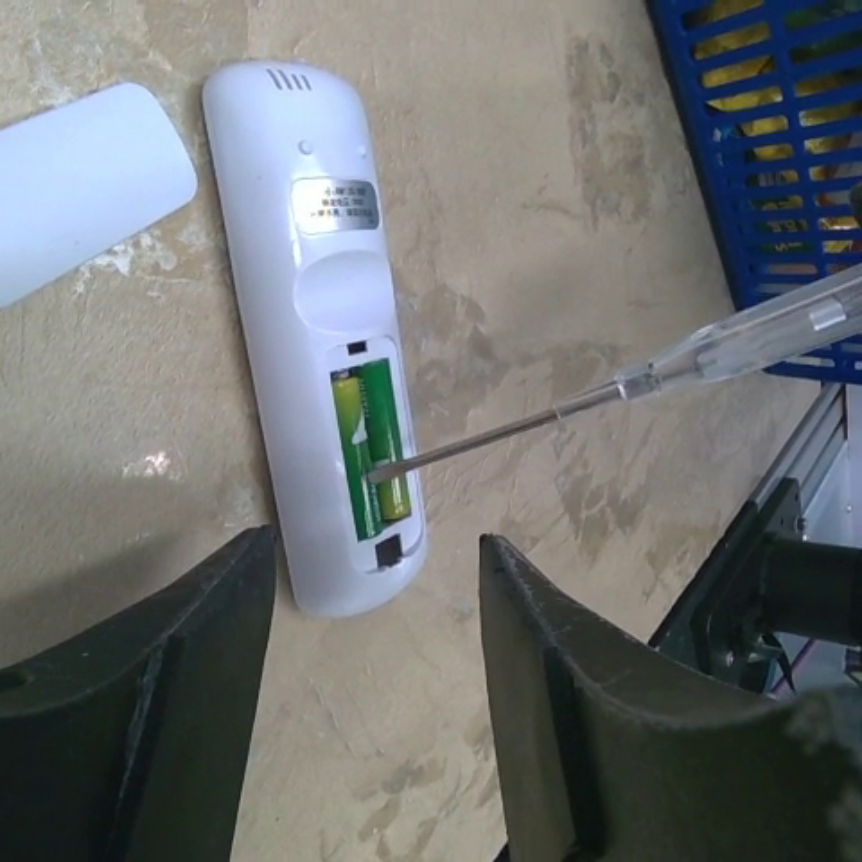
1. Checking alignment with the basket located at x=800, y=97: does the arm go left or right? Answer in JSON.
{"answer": "right"}
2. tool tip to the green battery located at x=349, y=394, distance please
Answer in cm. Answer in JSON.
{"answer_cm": 4.7}
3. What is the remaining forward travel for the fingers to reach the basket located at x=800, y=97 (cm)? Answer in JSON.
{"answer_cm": 25.4}
